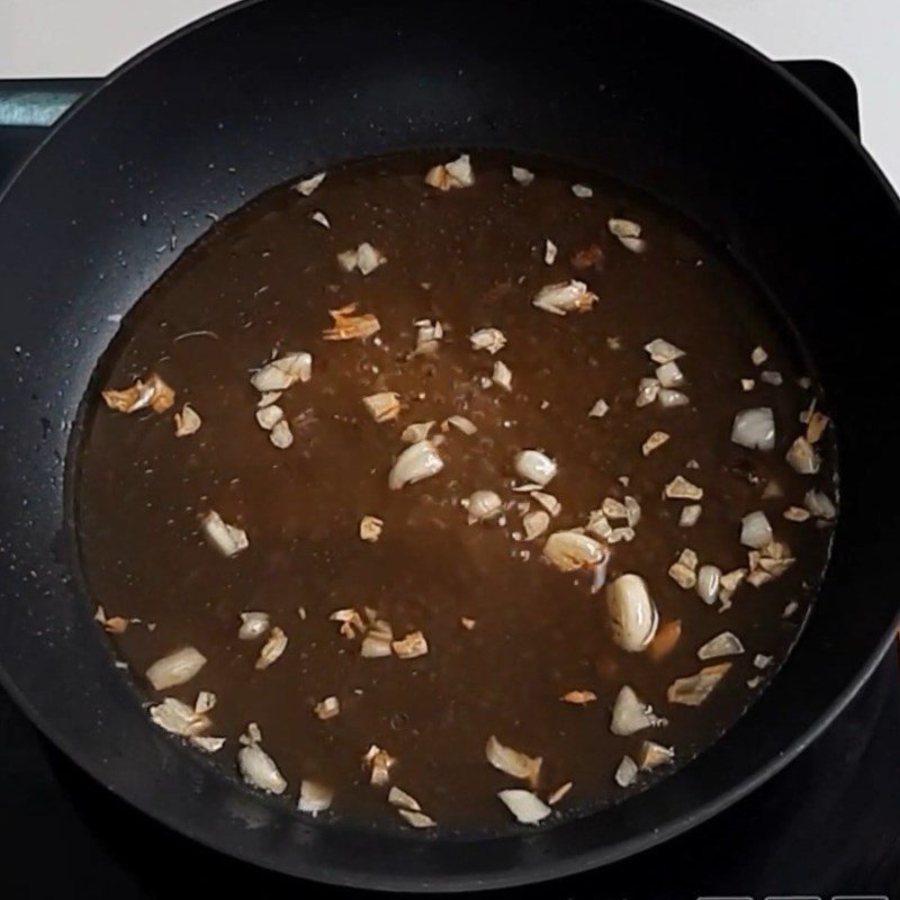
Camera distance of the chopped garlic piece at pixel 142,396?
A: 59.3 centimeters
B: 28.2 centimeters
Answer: A: 59.3 centimeters
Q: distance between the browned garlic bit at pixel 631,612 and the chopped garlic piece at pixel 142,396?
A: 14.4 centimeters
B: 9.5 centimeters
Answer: A: 14.4 centimeters
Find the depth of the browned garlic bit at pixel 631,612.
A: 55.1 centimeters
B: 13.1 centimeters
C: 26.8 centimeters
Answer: A: 55.1 centimeters
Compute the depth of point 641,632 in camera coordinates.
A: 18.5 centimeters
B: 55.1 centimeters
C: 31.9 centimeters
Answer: B: 55.1 centimeters
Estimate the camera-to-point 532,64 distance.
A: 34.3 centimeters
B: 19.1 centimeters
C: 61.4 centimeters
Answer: C: 61.4 centimeters
